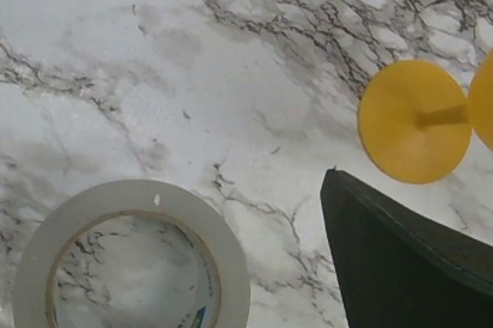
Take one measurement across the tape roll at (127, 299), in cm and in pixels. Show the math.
True size ≈ 10.9 cm
Endpoints: (13, 299), (250, 299)
Apparent size = 250 - 13 = 237 px
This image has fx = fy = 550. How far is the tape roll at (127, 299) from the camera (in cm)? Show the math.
Distance = focal length × true size / apparent size = 550 × 10.9 / 237 = 25.3 cm
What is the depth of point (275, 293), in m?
0.310
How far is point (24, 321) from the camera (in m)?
0.245
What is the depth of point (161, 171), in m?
0.307
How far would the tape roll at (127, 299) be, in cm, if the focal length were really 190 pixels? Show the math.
Distance = focal length × true size / apparent size = 190 × 10.9 / 237 = 8.7 cm
